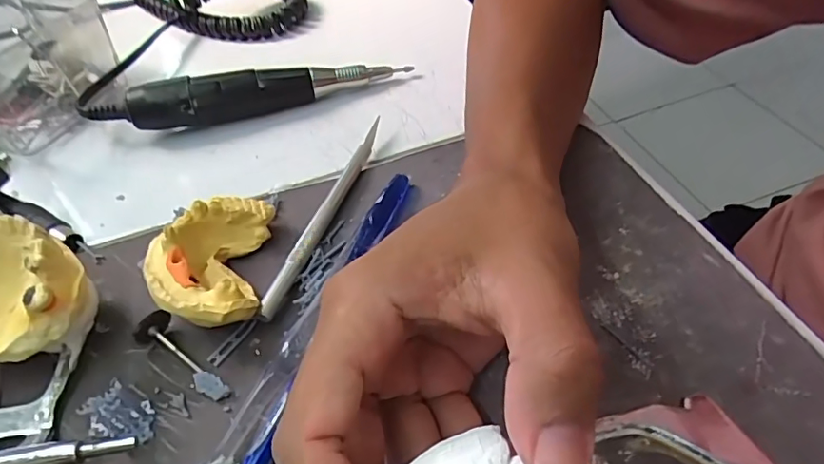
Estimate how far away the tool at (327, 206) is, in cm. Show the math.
Edges: (379, 120), (261, 318)
True span parallel to the image plane ≈ 11.2 cm
Span in the image = √((379 - 261)² + (318 - 120)²) = 230 px
Focal length ≈ 530 px
Depth = focal length × true span / span in the image = 530 × 11.2 / 230 = 25.8 cm
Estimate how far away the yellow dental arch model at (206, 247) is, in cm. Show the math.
Edges: (152, 239), (269, 239)
True span parallel to the image plane ≈ 5.1 cm
Span in the image = 269 - 152 = 117 px
Depth = focal length × true span / span in the image = 530 × 5.1 / 117 = 23.1 cm
